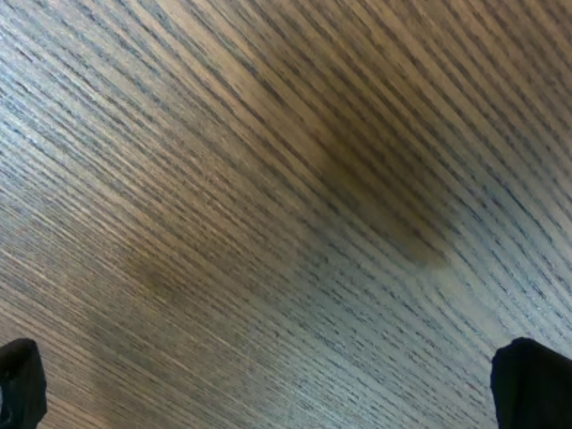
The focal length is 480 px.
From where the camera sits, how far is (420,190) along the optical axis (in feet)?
0.344

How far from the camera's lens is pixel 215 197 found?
0.350 ft

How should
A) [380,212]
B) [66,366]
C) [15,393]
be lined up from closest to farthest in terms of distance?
1. [15,393]
2. [380,212]
3. [66,366]

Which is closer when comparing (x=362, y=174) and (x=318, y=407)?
(x=362, y=174)

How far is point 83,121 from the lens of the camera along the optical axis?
0.325 feet

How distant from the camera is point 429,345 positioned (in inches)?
4.94

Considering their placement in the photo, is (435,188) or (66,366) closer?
(435,188)

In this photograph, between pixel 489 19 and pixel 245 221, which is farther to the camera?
pixel 245 221

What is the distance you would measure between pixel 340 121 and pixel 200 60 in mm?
31

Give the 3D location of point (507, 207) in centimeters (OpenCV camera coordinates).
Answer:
(5.0, -0.2, 10.7)

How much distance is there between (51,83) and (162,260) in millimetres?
46

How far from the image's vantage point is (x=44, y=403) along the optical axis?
9.8cm

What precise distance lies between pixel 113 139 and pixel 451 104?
0.071 meters

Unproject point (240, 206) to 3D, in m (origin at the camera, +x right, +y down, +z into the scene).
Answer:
(-0.010, -0.002, 0.107)

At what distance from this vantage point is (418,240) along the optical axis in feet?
0.363

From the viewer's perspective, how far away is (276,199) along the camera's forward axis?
0.349 ft

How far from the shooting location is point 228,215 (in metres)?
0.109

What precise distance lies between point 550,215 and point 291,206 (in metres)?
0.059

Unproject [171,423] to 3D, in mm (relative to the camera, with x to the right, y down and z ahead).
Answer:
(-34, 62, 142)

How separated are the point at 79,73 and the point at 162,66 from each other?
0.057 feet

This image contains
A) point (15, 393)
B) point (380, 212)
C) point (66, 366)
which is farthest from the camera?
point (66, 366)

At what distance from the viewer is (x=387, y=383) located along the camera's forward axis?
0.132 meters
